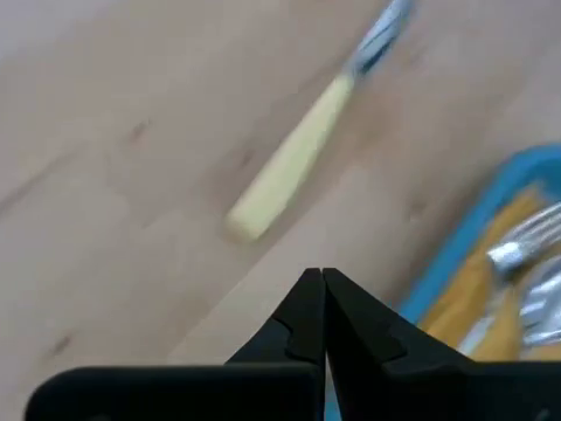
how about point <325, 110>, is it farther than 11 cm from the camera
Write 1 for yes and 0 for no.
1
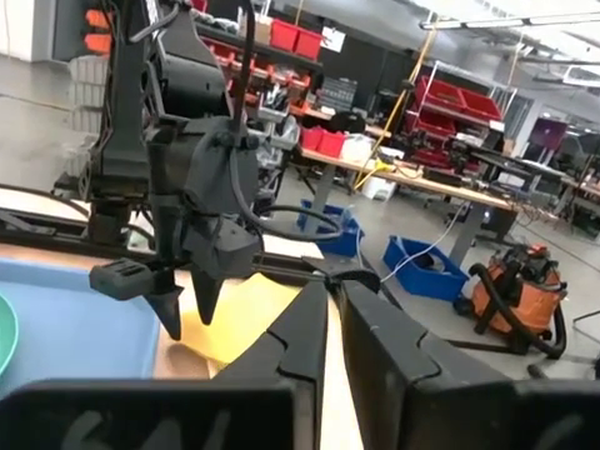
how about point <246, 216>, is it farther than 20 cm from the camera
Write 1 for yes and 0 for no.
1
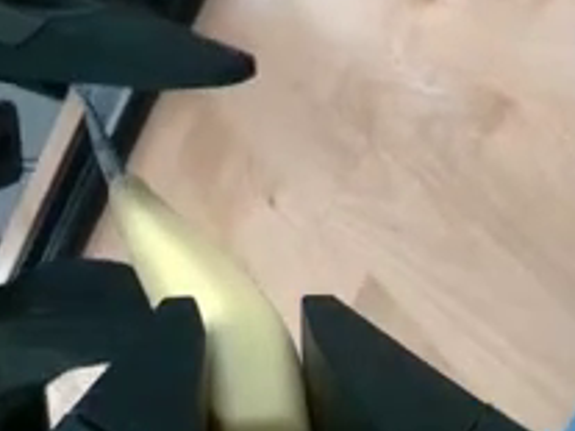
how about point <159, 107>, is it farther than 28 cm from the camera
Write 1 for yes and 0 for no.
1
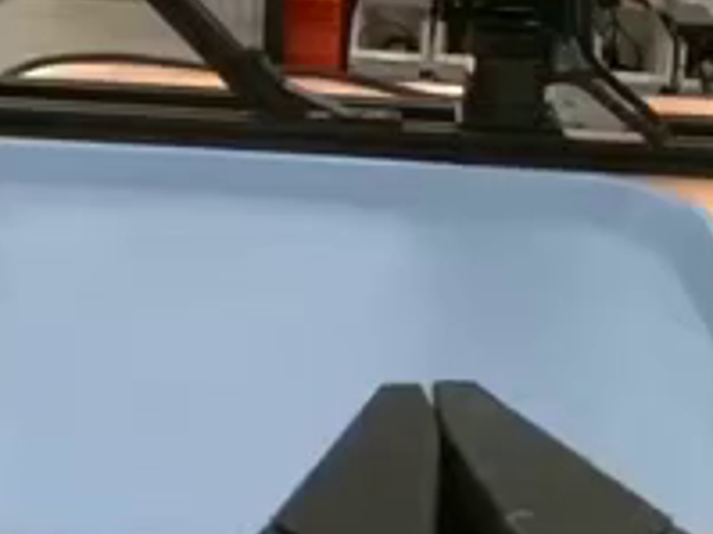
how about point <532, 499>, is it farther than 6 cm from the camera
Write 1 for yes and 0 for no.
1
